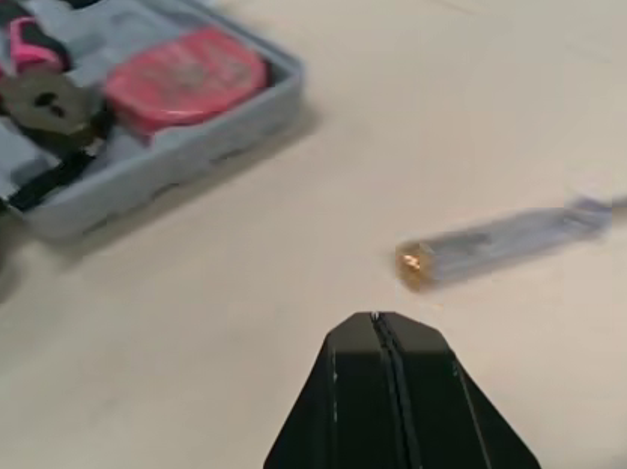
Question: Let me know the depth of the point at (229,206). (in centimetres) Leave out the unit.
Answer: 19.7

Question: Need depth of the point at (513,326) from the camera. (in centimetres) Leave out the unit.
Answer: 15.9

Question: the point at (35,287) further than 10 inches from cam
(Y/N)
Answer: N

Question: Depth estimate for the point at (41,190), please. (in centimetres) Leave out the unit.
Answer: 18.4

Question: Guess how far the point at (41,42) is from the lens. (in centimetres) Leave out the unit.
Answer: 25.3

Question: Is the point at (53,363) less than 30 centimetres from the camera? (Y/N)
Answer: Y

